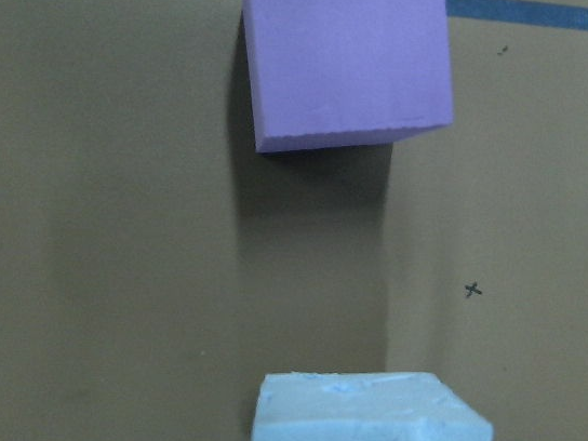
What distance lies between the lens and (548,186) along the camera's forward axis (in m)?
0.224

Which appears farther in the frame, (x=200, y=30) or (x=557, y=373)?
(x=557, y=373)

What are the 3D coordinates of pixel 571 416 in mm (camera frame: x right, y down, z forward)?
(132, 93, 232)

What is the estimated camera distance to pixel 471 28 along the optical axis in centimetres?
21.6

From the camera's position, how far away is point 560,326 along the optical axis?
0.229m

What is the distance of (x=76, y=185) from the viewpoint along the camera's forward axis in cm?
20.0

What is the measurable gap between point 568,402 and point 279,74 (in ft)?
0.669

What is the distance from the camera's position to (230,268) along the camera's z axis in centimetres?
20.9

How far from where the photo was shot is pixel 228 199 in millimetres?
208

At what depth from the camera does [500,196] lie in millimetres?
222

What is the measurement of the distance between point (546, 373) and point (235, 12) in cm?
21.2

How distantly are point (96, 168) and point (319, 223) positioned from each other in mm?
93

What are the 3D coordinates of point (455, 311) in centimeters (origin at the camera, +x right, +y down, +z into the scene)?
(7.3, 4.1, 22.2)

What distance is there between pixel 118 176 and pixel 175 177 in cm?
2.2

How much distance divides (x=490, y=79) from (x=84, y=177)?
17.6cm

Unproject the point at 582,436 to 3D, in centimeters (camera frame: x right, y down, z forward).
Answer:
(13.8, 10.3, 23.3)

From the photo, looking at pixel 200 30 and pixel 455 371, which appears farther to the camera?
pixel 455 371

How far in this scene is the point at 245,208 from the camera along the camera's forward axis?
0.209m

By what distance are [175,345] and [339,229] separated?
84 mm

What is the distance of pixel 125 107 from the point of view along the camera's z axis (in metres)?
0.201
